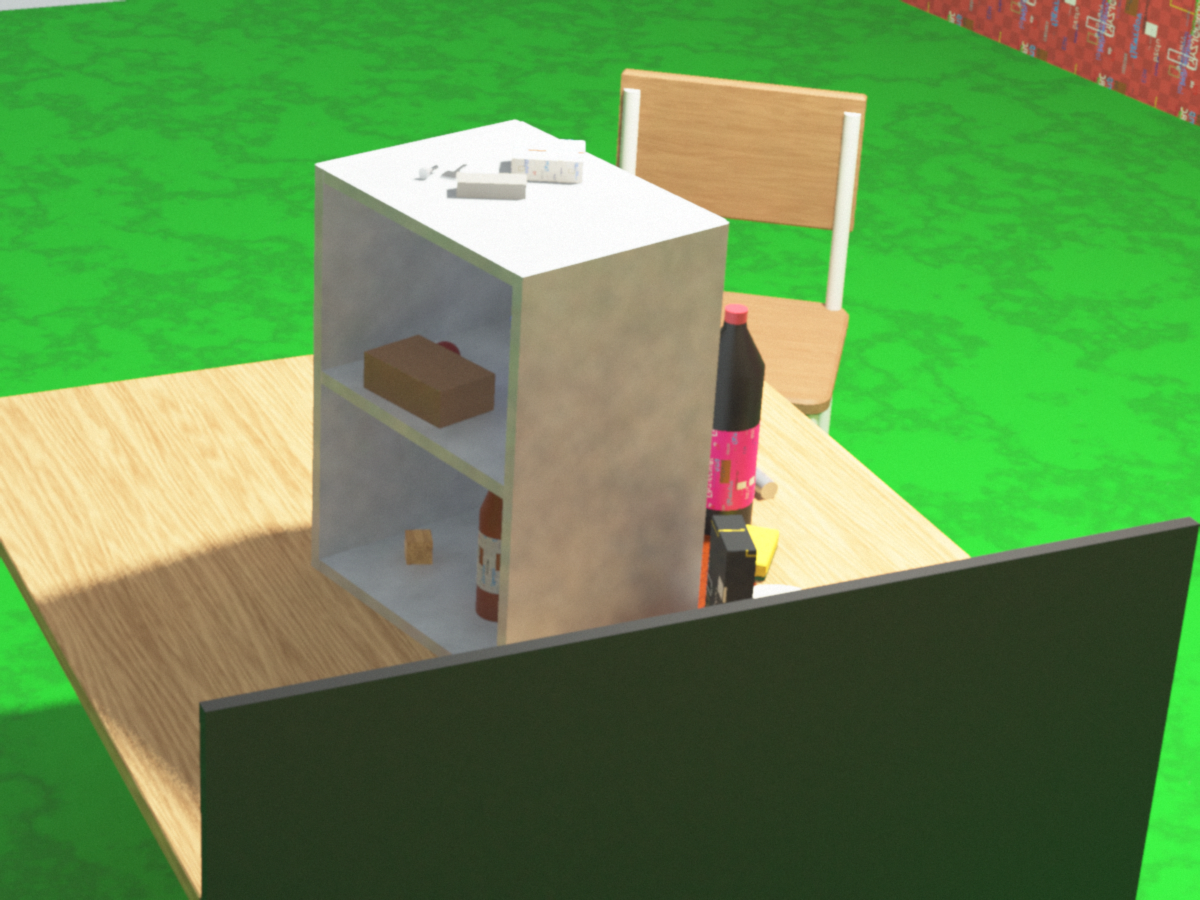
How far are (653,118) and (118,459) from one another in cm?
137.9

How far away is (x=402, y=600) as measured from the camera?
3442 millimetres

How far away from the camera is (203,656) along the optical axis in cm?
333.0

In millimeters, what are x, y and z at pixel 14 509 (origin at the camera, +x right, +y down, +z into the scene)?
(-767, 78, 3636)

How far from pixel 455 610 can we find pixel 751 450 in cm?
47.3

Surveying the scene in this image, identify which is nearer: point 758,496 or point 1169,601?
point 1169,601

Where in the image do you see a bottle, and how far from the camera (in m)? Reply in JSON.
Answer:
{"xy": [735, 420], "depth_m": 3.599}

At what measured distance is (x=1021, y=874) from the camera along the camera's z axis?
10.942 ft

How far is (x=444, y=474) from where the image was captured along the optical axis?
361.0 cm

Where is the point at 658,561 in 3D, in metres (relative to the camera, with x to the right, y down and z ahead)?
(0.071, 0.135, 3.352)

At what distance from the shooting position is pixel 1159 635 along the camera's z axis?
3.260 metres

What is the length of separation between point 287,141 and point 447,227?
12.209 feet

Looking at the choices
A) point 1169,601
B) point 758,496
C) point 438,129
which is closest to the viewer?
point 1169,601

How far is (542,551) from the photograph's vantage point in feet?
10.546

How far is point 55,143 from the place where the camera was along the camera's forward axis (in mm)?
6687

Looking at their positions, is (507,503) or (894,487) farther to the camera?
(894,487)

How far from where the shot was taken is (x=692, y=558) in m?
3.390

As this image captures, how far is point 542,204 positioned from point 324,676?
2.028ft
